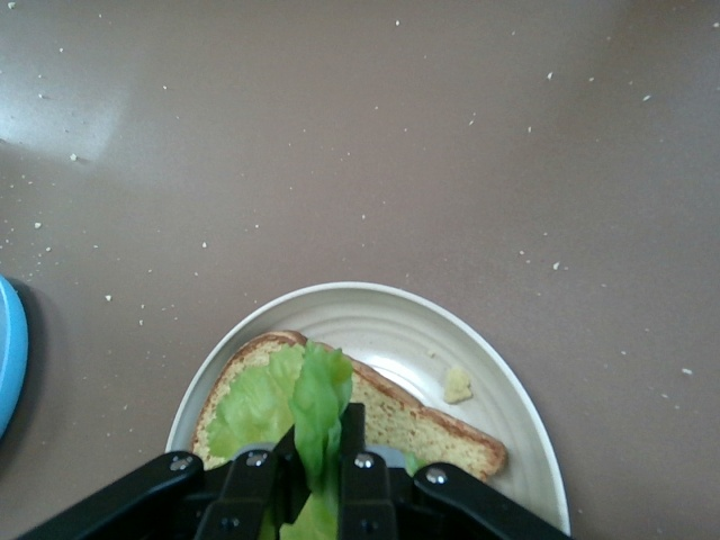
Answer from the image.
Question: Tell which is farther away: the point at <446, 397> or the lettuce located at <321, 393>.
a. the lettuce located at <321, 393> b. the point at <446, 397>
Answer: b

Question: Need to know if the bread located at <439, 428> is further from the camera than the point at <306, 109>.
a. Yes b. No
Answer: b

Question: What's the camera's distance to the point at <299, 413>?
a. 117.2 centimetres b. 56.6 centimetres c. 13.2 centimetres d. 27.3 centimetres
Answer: c

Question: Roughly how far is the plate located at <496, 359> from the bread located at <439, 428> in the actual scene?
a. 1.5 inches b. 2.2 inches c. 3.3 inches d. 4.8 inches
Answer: a

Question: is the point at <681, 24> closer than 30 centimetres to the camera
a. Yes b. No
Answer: a

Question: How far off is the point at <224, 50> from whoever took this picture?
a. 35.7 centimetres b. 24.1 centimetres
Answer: a

